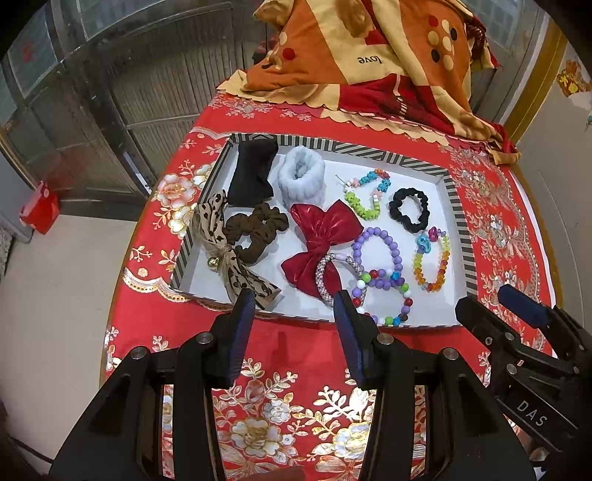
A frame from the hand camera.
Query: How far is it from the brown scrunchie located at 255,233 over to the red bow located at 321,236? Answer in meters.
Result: about 0.068 meters
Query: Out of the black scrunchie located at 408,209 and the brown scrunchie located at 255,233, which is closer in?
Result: the brown scrunchie
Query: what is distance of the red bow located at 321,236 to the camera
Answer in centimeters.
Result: about 23.6 centimeters
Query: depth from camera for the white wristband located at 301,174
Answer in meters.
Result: about 0.255 meters
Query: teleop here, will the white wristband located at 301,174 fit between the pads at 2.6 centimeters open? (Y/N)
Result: N
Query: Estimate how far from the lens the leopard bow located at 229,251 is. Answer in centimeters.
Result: about 22.8 centimeters
